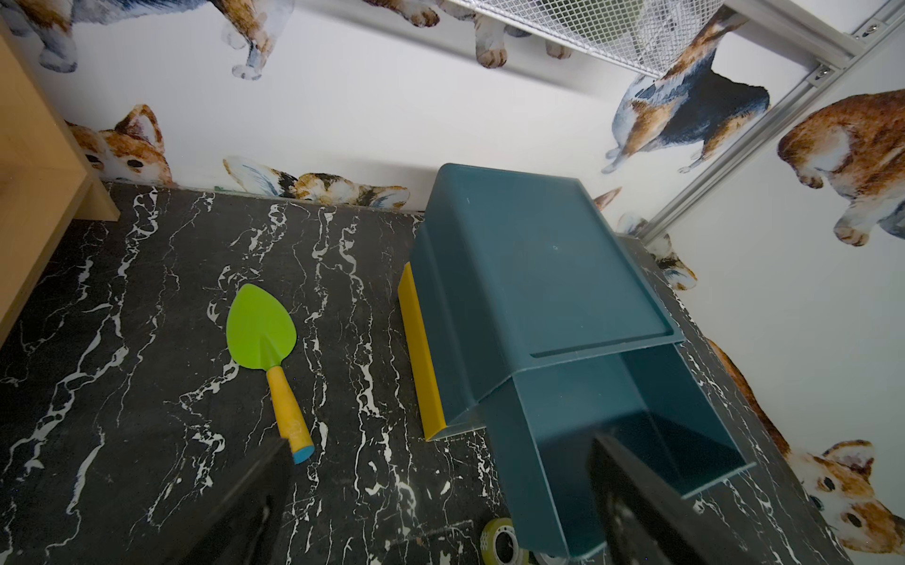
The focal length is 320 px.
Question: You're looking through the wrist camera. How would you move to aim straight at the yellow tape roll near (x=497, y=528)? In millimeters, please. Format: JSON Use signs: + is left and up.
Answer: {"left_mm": -60, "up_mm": -291}

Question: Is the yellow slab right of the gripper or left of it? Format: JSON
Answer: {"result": "left"}

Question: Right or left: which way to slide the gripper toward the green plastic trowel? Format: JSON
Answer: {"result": "left"}

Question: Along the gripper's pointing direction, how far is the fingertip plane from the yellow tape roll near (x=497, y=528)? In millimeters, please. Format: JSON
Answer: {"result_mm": 126}

